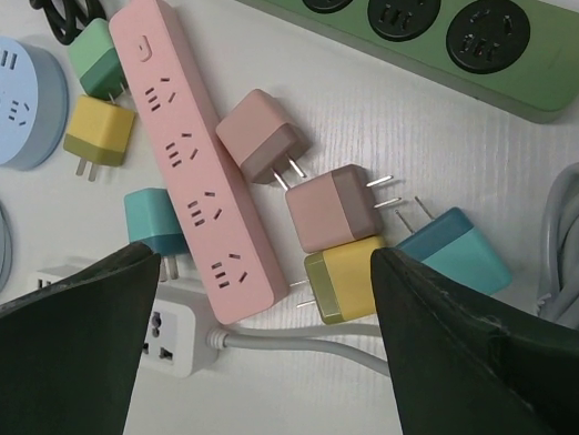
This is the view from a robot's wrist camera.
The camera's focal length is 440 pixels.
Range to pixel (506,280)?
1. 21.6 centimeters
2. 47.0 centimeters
1.
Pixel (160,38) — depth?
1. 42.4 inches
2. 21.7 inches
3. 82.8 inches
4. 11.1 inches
4.
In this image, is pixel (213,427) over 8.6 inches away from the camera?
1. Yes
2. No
1.
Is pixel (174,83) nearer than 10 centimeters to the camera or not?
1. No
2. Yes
1.
